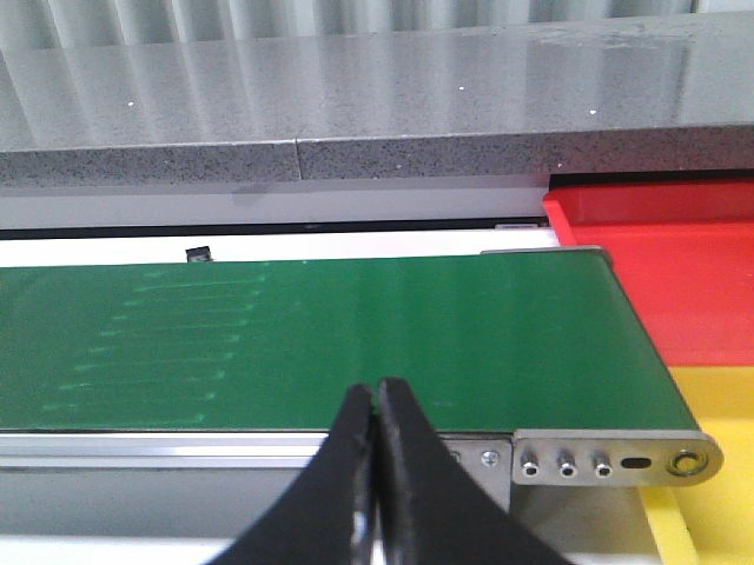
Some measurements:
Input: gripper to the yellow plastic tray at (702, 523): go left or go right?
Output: Right
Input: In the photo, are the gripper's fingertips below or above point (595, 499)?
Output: Above
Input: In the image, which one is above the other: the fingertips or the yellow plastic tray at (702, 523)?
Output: The fingertips
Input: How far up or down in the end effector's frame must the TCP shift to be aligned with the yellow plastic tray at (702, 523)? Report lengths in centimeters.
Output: 13.3 centimeters down
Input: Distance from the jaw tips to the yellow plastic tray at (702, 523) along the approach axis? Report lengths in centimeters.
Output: Around 11.4 centimeters
